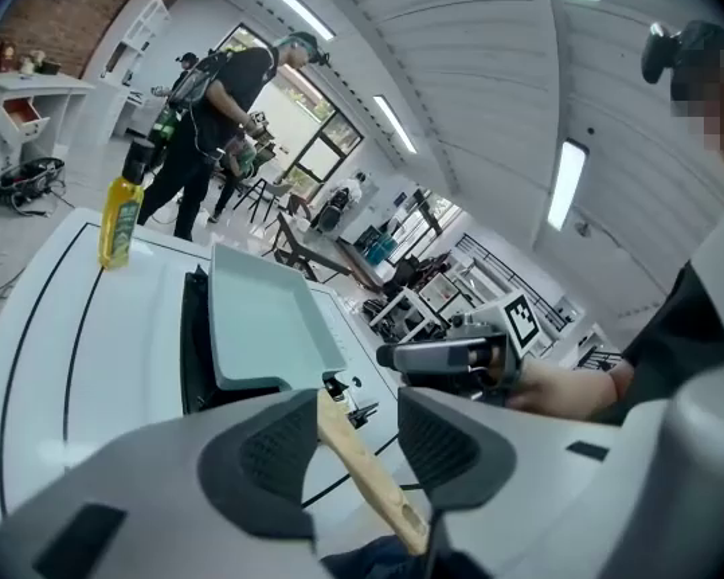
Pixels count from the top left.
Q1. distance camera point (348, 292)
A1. Roughly 3.27 m.

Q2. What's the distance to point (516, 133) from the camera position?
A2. Around 1.51 m.

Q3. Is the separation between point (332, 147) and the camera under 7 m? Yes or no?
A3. Yes.

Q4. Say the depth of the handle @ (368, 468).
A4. Somewhere near 0.12 m.

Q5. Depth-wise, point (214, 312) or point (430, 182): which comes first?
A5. Going with point (214, 312).

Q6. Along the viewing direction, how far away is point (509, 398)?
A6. 0.19 m from the camera.

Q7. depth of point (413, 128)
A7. Around 2.74 m.

